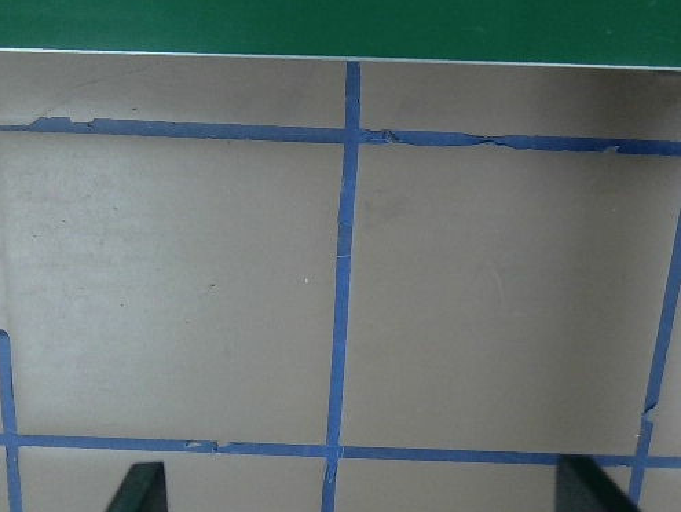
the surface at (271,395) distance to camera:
486 mm
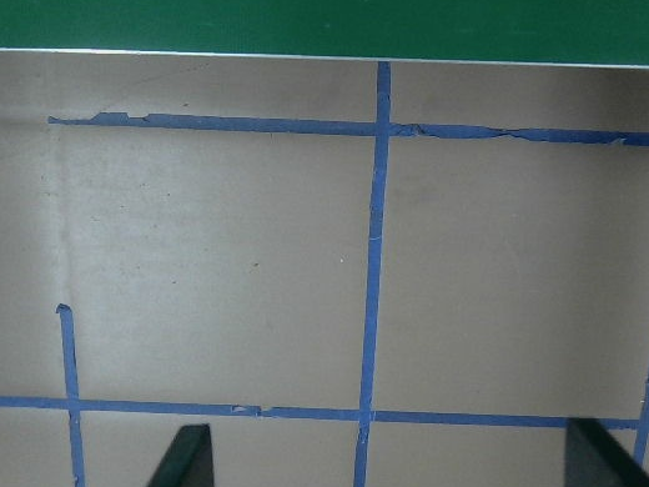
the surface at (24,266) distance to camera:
474 mm
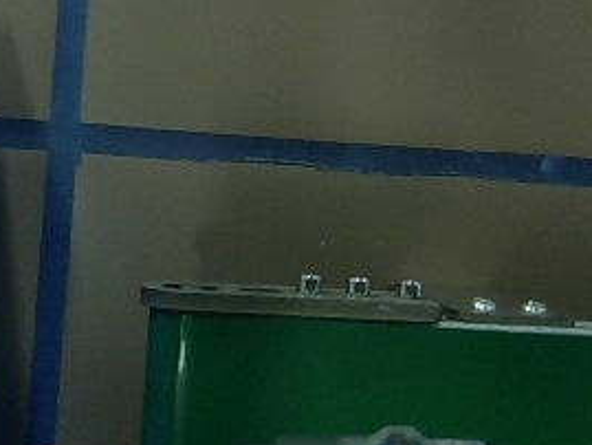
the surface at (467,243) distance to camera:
361 mm
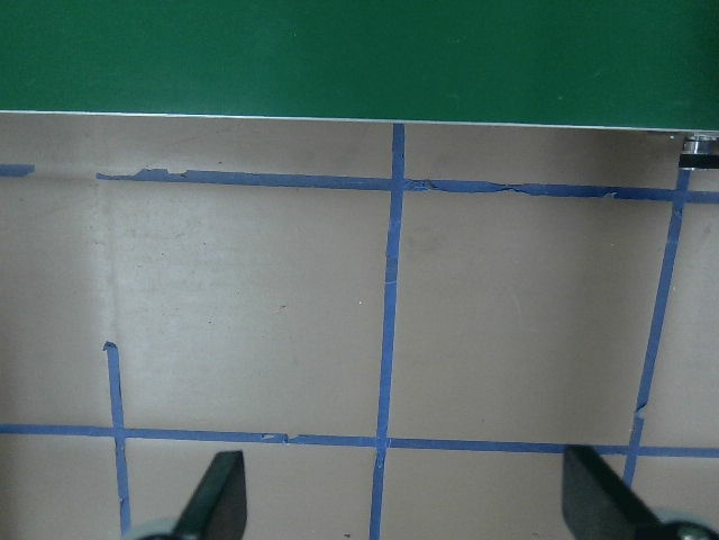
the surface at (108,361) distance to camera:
477 mm
